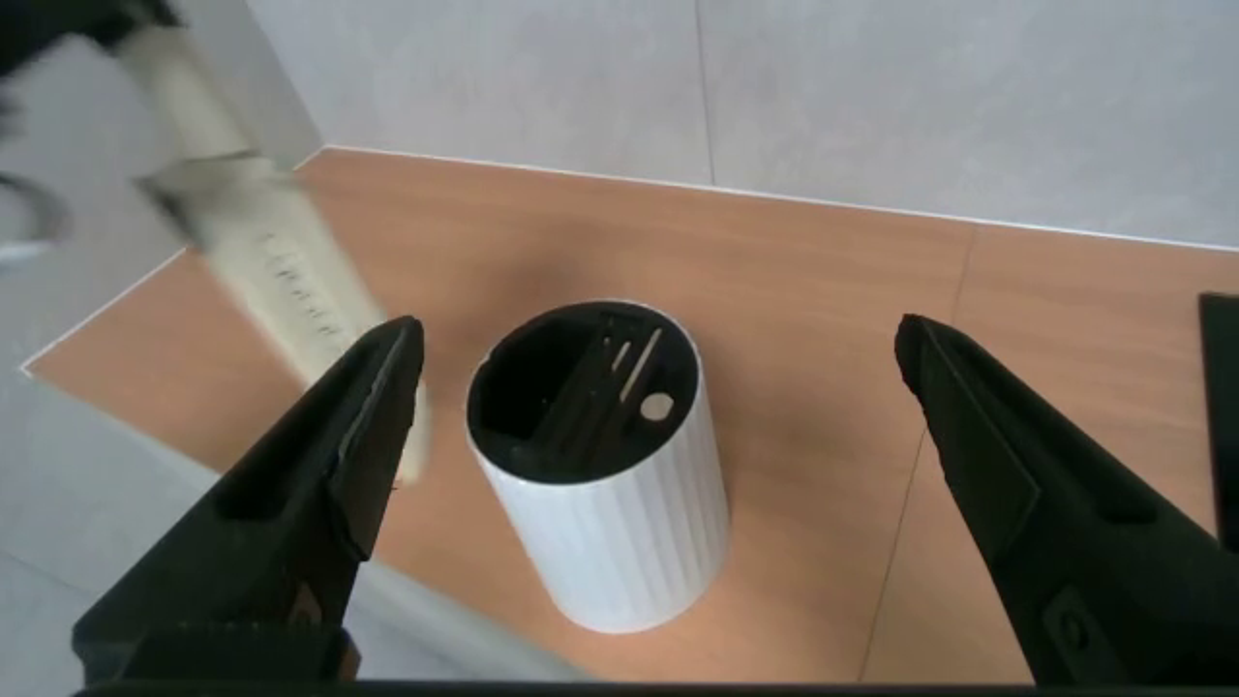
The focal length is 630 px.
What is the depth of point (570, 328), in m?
0.43
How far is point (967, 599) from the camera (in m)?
0.44
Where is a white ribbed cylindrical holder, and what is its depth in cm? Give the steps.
Location: (622, 533)
Endpoints: (524, 542), (713, 441)
Span in the image = sqrt((713 - 524)^2 + (542 - 441)^2) = 214 px
Physical span: about 13.4 cm
Depth = focal length * physical span / span in the image = 630 * 13.4 / 214 = 39.4 cm
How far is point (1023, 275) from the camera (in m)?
0.65
